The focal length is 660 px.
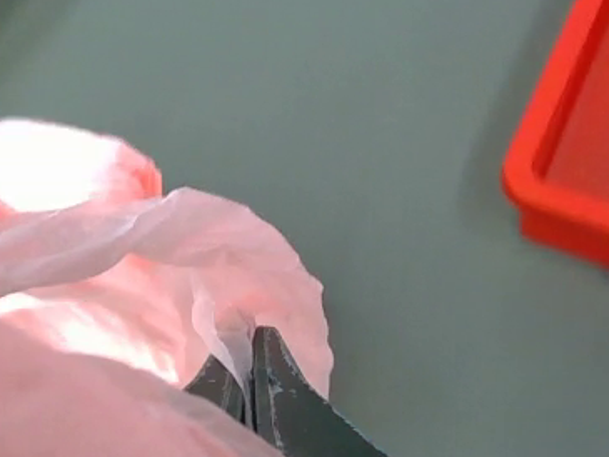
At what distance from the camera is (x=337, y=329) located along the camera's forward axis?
379 mm

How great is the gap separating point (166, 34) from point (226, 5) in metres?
0.051

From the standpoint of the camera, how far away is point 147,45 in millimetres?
495

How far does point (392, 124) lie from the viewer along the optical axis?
43.3 cm

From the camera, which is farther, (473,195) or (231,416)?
(473,195)

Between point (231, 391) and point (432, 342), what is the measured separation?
0.923ft

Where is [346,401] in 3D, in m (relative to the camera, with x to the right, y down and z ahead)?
(0.023, 0.096, 0.360)

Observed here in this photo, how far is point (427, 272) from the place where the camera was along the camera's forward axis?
0.386m

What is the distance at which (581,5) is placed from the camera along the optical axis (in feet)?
1.174

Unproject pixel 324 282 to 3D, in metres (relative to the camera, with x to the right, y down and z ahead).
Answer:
(0.012, 0.033, 0.393)

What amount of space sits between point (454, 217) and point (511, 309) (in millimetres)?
64

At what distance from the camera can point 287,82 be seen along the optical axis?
0.460 metres

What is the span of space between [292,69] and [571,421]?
286 mm

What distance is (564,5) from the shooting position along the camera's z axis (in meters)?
0.454

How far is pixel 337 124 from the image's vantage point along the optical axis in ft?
1.443

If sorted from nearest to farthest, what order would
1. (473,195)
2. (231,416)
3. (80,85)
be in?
(231,416) → (473,195) → (80,85)

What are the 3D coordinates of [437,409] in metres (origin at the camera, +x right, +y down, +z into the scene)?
(0.071, 0.097, 0.352)

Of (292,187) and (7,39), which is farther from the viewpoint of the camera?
(7,39)

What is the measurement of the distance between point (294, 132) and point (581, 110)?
0.180 m

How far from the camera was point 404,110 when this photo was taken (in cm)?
43.7

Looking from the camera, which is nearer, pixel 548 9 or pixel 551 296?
pixel 551 296

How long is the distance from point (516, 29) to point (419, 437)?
27.9 cm

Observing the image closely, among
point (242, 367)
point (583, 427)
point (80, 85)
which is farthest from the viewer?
point (80, 85)
